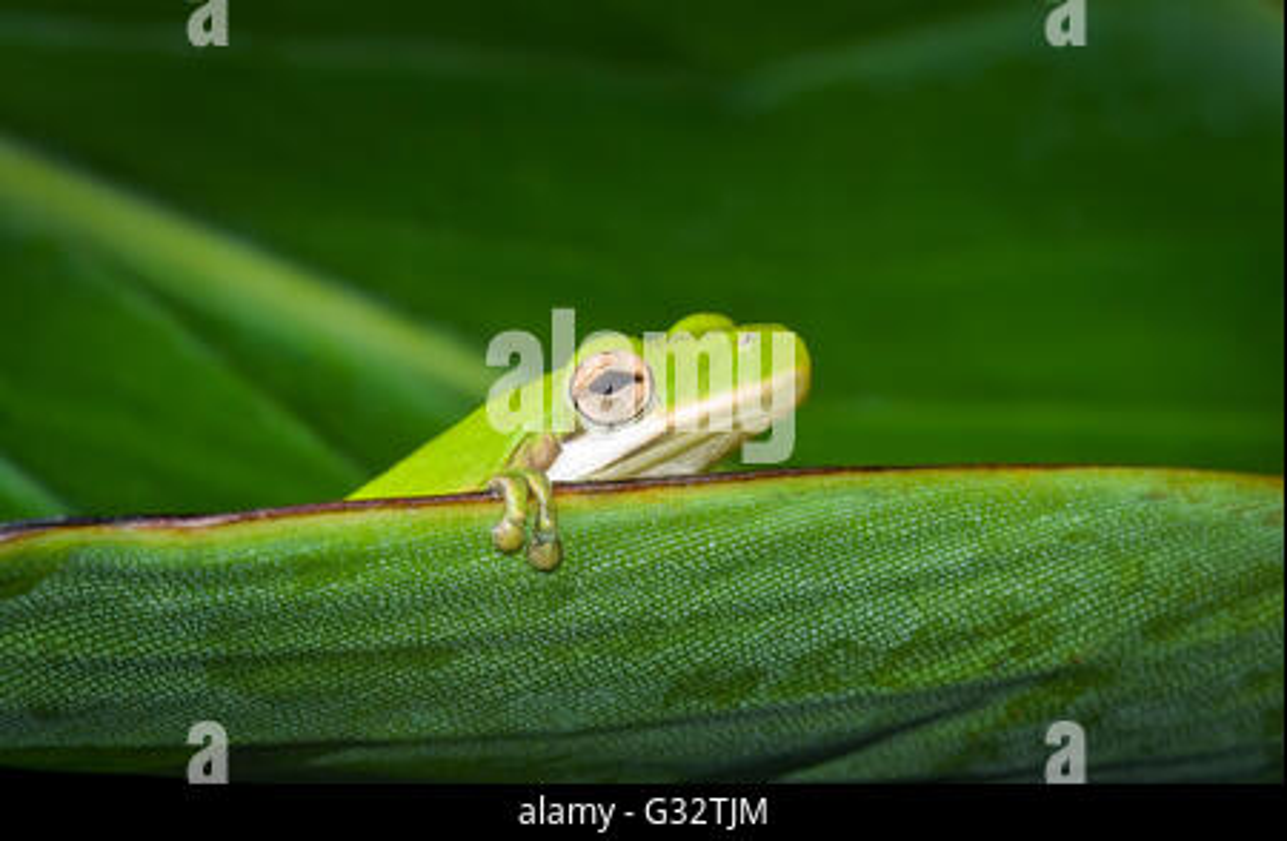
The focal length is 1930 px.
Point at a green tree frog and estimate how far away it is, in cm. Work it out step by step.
Pixel: (613, 421)
Opposite edges: (350, 496), (807, 353)
Size in pixels = √((807 − 350)² + (496 − 353)²) = 479 px
True size ≈ 3.0 cm
Distance from the camera = focal length × true size / size in pixels = 1930 × 3.0 / 479 = 12.1 cm
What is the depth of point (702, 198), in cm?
15.1
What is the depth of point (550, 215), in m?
0.145
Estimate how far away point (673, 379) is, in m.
0.121
